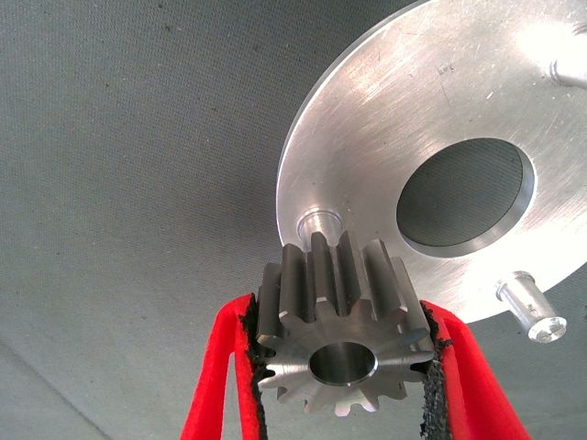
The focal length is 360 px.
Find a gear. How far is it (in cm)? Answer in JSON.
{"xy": [343, 329], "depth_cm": 7.6}
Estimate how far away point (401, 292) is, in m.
0.078
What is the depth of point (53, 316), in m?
0.154
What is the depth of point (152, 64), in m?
0.102
